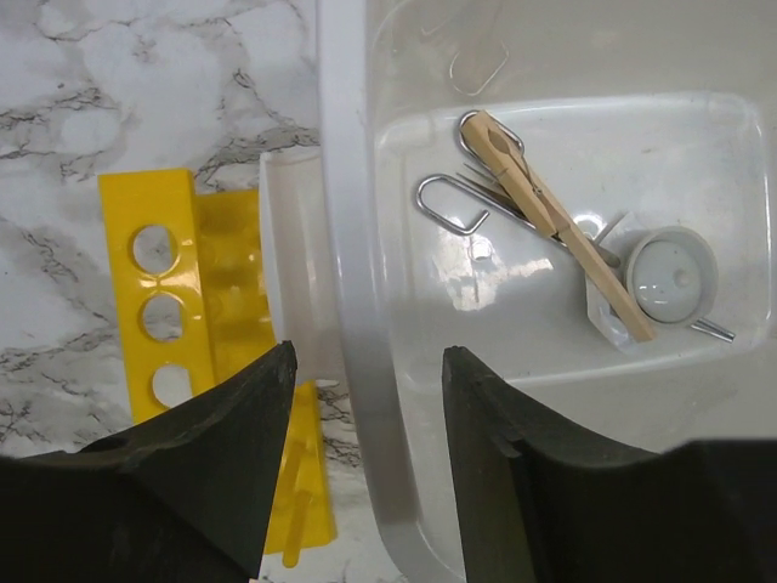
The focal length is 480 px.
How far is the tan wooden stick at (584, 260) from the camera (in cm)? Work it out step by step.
Real size ~ 18.1 cm
Endpoints: (471, 119), (649, 340)
Size in the image = sqrt((649 - 471)**2 + (340 - 119)**2) = 284 px
Depth = focal length * real size / size in the image = 480 * 18.1 / 284 = 30.6 cm
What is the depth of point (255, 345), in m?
0.291
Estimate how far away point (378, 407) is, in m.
0.138
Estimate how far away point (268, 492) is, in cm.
12.1
